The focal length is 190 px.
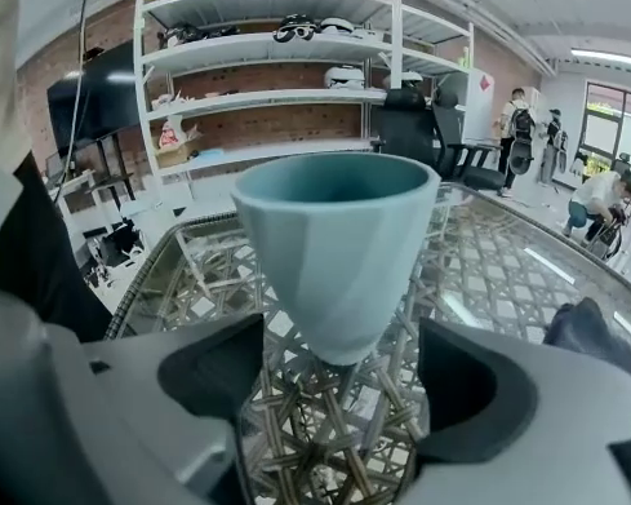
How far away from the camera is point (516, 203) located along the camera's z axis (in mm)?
1620

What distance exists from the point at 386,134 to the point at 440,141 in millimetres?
438

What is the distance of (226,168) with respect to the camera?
188.8 cm

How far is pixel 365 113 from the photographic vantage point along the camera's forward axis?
1768mm

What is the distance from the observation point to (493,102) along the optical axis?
6.045ft

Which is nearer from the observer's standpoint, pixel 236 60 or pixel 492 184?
pixel 492 184

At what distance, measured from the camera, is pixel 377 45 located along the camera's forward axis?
3.121ft

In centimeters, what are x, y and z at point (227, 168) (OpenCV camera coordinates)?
(-95.2, -85.7, 189.1)

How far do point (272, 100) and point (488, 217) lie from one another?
6.173ft

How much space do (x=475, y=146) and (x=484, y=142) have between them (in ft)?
5.00

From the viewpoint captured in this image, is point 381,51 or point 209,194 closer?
point 381,51

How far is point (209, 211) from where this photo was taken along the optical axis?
5.373 ft

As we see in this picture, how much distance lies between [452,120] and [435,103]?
0.884 ft

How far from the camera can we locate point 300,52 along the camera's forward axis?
3.793 ft

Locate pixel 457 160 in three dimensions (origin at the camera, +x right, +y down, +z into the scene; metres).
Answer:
(0.931, -0.589, 0.988)

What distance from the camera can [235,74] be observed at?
53.53 inches

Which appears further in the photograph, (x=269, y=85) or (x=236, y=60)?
(x=269, y=85)
